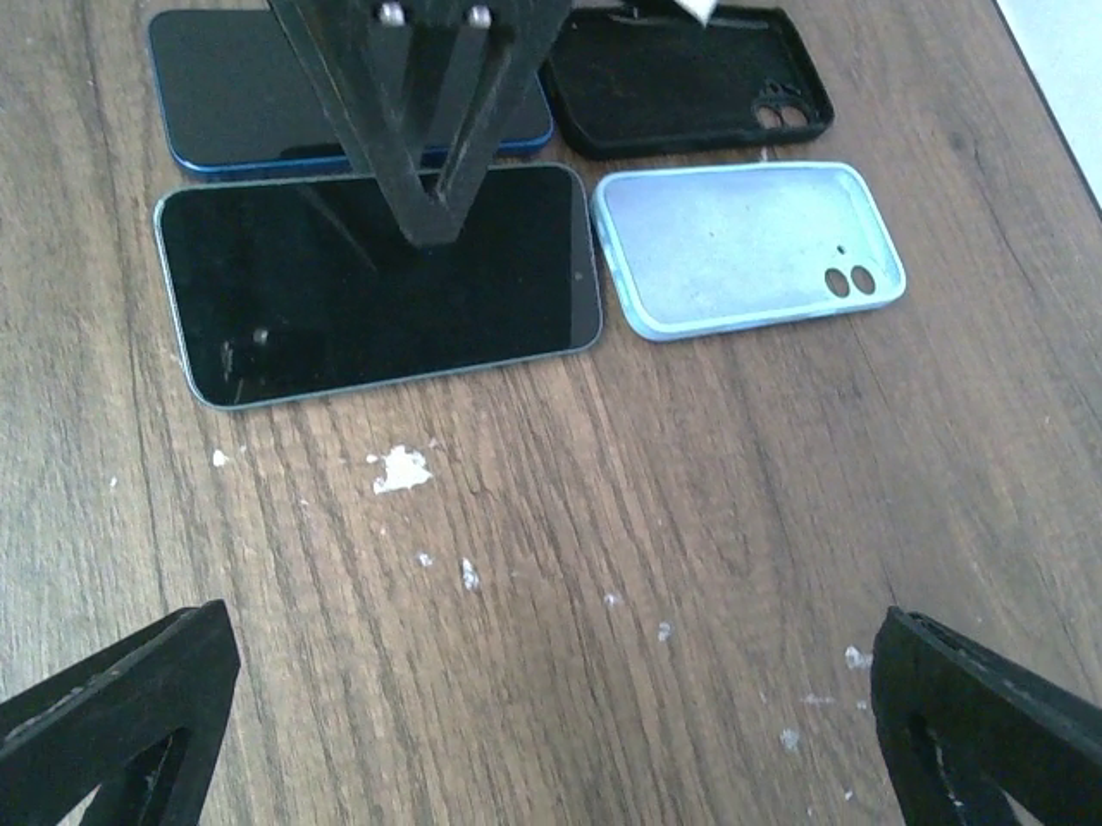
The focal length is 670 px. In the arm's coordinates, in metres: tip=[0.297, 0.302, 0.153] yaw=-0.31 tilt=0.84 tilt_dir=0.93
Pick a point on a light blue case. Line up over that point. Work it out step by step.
Light blue case: pixel (751, 245)
Going straight down, the gripper lands at: (417, 652)
Gap right in the picture: about 0.139 m
Gap up in the picture: about 0.177 m
Picture right, in the arm's axes = (cos(yaw), sin(yaw)) = (cos(-0.31), sin(-0.31)) = (0.952, -0.305)
Picture up, in the arm's axes = (-sin(yaw), cos(yaw)) = (0.305, 0.952)
Move = gap right * picture right + gap up * picture up = 0.139 * (0.952, -0.305) + 0.177 * (0.305, 0.952) = (0.186, 0.126) m
Target = tip + move = (0.297, 0.302) + (0.186, 0.126) = (0.483, 0.428) m
Length of the move = sqrt(0.186^2 + 0.126^2) = 0.225 m
Lined up before the move (within 0.02 m)? 0.225 >= 0.02, so no
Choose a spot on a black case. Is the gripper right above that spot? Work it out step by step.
Black case: pixel (641, 81)
Going straight down, the gripper lands at: (417, 652)
Gap right in the picture: about 0.085 m
Gap up in the picture: about 0.253 m
Picture right, in the arm's axes = (cos(yaw), sin(yaw)) = (cos(-0.31), sin(-0.31)) = (0.952, -0.305)
Picture up, in the arm's axes = (-sin(yaw), cos(yaw)) = (0.305, 0.952)
Move = gap right * picture right + gap up * picture up = 0.085 * (0.952, -0.305) + 0.253 * (0.305, 0.952) = (0.158, 0.215) m
Target = tip + move = (0.297, 0.302) + (0.158, 0.215) = (0.455, 0.517) m
Length of the move = sqrt(0.158^2 + 0.215^2) = 0.267 m
Lined up (within 0.02 m)? 0.267 >= 0.02, so no
